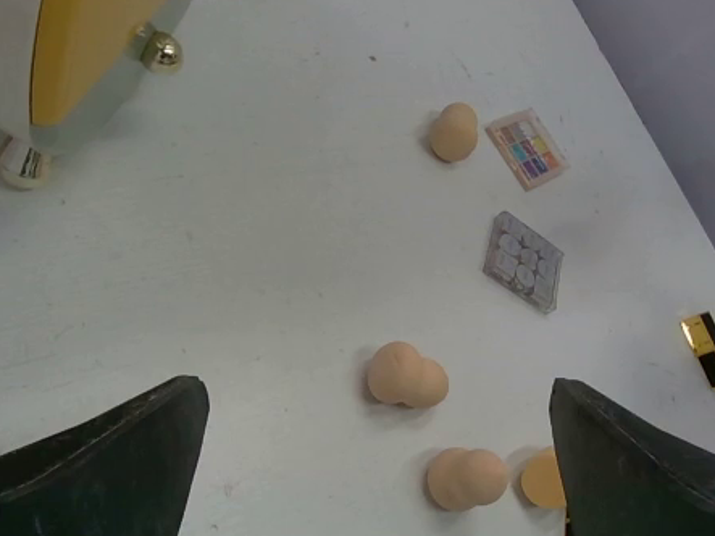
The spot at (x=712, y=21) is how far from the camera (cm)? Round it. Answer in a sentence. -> From where the picture was taken, the spot at (x=712, y=21) is about 75 cm away.
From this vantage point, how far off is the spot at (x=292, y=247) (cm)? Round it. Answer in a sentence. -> The distance from the camera to the spot at (x=292, y=247) comes out to 42 cm.
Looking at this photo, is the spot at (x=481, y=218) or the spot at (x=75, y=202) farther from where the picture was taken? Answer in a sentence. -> Of the spot at (x=481, y=218) and the spot at (x=75, y=202), the more remote from the camera is the spot at (x=481, y=218).
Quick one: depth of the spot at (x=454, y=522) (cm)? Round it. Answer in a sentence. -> The distance from the camera to the spot at (x=454, y=522) is 39 cm.
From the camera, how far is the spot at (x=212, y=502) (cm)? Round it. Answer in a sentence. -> The spot at (x=212, y=502) sits 32 cm from the camera.
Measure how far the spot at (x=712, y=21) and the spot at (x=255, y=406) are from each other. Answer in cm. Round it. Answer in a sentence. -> Between the spot at (x=712, y=21) and the spot at (x=255, y=406), the distance is 72 cm.
